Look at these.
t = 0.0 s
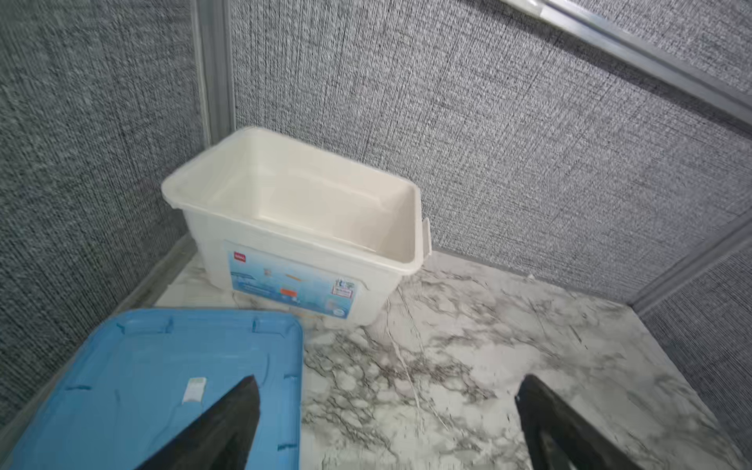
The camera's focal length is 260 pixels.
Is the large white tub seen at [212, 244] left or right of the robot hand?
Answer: left
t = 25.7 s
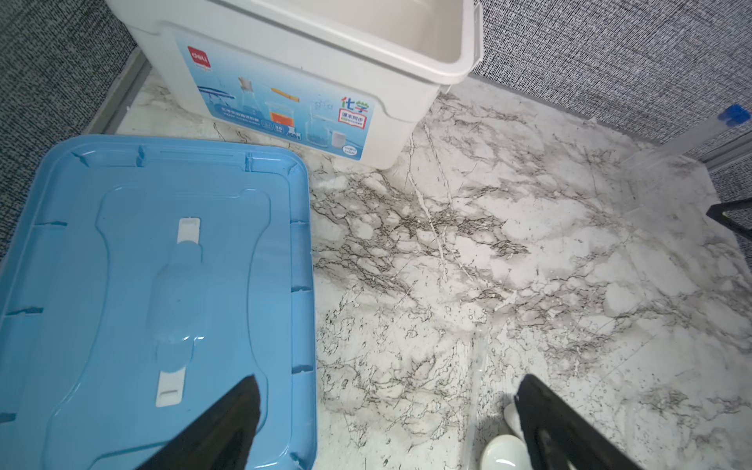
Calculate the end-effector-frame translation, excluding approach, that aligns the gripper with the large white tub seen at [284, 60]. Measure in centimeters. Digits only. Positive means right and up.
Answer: (-8.7, +11.7)
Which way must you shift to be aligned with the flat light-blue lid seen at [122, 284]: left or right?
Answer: left
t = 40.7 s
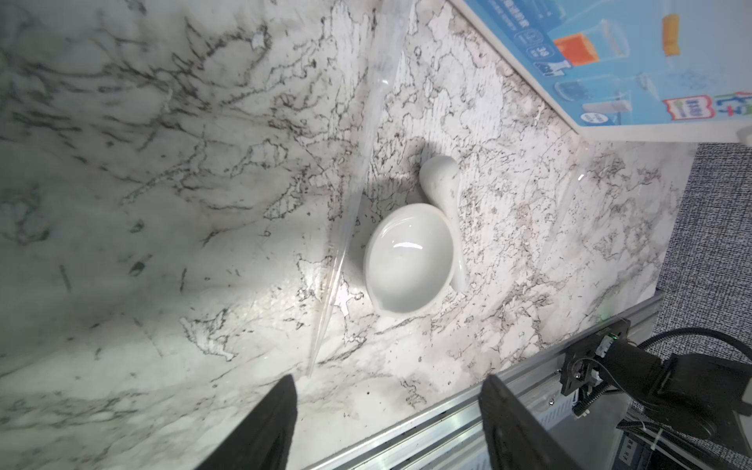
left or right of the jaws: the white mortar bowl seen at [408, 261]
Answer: right
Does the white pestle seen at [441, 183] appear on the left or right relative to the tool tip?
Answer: right
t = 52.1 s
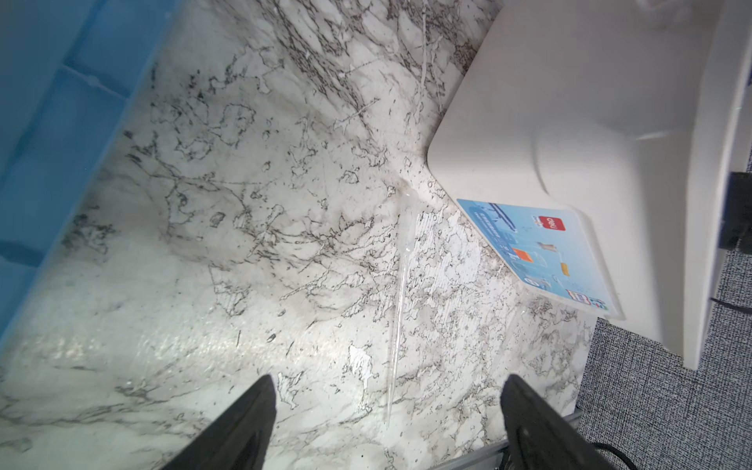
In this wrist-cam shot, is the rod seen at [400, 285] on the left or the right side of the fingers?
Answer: right
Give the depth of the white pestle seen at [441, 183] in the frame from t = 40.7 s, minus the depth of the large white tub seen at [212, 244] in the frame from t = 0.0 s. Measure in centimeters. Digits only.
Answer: -19.1
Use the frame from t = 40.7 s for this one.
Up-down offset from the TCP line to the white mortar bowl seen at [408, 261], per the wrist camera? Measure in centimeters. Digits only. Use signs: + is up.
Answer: +0.3
